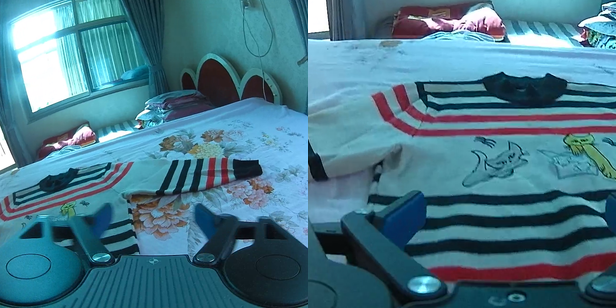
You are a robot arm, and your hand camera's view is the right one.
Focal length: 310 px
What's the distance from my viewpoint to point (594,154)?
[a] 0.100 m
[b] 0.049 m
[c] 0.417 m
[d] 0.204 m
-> [c]
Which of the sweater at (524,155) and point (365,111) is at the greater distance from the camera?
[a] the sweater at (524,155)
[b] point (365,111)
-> [b]
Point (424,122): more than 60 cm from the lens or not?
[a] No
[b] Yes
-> [a]
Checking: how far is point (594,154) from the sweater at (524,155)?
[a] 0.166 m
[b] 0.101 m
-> [b]
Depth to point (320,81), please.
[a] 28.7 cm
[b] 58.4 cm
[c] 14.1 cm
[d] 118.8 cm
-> [b]
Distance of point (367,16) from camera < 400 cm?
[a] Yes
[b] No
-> [a]
